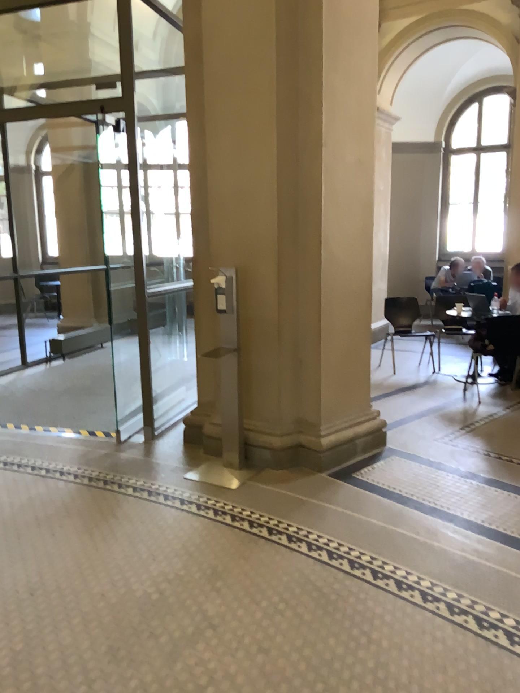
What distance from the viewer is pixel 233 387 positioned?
3717 millimetres

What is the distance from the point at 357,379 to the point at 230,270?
1189 millimetres

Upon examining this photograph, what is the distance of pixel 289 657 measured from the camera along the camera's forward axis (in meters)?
2.12

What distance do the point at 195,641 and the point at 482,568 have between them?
4.46ft

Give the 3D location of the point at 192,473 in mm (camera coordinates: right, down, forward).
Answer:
(-452, 851, 3789)

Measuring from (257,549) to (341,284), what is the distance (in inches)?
70.9

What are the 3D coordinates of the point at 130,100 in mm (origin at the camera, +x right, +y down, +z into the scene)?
(-904, -1686, 3975)

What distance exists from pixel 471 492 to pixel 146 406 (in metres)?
2.34

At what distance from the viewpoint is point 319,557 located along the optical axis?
276cm

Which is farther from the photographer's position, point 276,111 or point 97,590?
point 276,111

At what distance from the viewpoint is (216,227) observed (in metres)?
3.87

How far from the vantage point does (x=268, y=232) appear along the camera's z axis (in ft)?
12.0

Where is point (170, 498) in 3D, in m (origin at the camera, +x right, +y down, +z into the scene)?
(-0.54, 0.92, 3.45)

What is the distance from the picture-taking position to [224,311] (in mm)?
3637

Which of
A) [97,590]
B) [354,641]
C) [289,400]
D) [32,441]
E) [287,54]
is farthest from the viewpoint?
[32,441]

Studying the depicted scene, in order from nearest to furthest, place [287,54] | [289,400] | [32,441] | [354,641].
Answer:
[354,641], [287,54], [289,400], [32,441]

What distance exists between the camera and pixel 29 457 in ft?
13.4

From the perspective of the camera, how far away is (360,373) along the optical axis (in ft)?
13.3

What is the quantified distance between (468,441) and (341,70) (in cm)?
272

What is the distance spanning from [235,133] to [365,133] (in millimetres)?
846

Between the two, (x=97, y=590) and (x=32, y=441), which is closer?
(x=97, y=590)

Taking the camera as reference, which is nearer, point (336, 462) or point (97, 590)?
point (97, 590)

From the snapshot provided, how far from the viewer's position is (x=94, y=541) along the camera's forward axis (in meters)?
2.97
